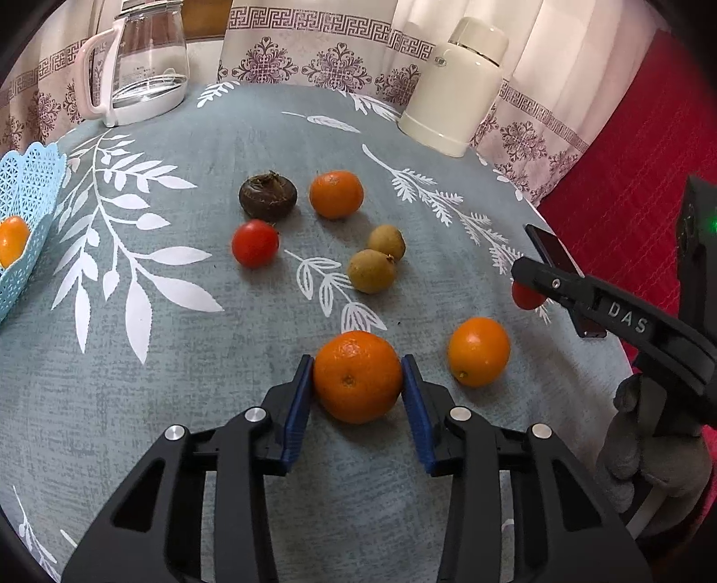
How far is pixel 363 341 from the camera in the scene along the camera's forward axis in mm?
111

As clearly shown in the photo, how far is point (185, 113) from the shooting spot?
0.262m

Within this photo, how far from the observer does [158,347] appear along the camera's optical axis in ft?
0.363

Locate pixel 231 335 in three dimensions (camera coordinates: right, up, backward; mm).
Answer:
(-62, -21, -128)

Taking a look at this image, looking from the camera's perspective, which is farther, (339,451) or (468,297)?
(468,297)

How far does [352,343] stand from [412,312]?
71 mm

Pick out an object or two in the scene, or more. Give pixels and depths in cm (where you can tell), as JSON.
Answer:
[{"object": "large orange", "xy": [357, 376], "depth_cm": 10.2}, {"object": "blue basket", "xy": [24, 215]}, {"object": "table", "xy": [223, 323], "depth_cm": 13.0}]

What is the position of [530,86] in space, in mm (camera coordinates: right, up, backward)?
(501, 595, -500)

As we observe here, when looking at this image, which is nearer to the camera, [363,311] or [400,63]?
[363,311]

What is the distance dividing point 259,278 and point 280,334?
0.038m

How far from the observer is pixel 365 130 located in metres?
0.331

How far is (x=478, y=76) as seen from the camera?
0.284 meters

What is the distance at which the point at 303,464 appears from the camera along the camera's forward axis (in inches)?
3.91

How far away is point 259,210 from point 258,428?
0.472 ft

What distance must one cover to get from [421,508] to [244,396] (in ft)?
0.320

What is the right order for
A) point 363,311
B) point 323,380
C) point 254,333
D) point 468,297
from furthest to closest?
point 468,297 → point 363,311 → point 254,333 → point 323,380

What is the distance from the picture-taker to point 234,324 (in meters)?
0.132

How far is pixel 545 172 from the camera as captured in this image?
77.2 cm
